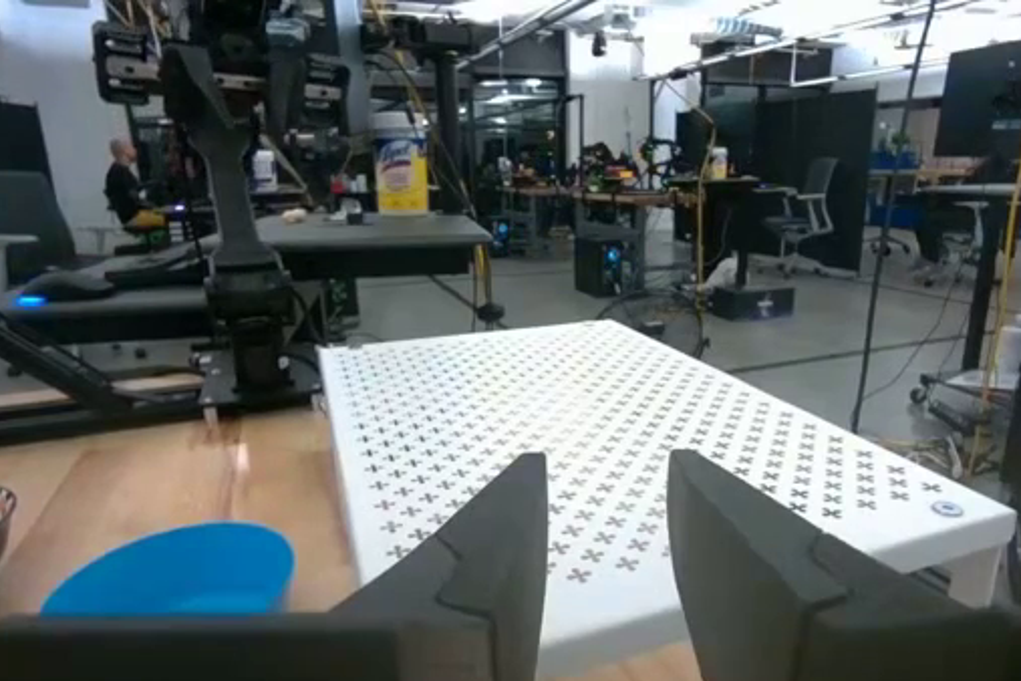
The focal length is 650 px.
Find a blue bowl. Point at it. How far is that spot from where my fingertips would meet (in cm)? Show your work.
Where the fingertips would meet: pixel (613, 479), depth: about 10.9 cm
Blue bowl: pixel (208, 567), depth: about 39.5 cm
Ahead = object depth - fingertip depth = 39.5 - 10.9 = 28.6 cm
Right of the fingertips: about -21.9 cm
Down from the fingertips: about 10.3 cm
Distance = sqrt(ahead^2 + right^2 + down^2) = sqrt(28.6^2 + (-21.9)^2 + 10.3^2) = 37.5 cm
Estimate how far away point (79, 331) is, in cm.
94.6
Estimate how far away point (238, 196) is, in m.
0.598
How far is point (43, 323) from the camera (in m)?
0.930
